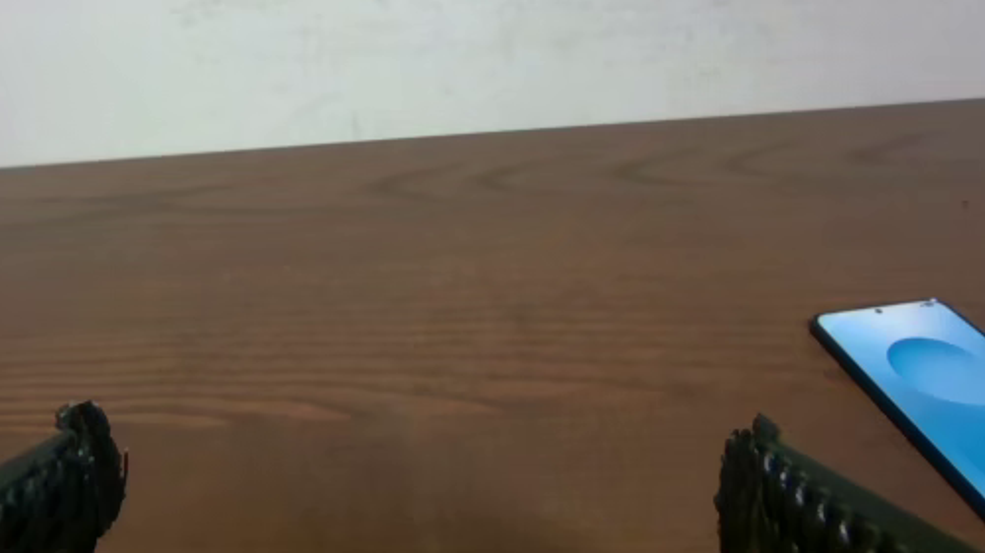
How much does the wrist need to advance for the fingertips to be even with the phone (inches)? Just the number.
6.6
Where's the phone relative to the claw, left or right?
right
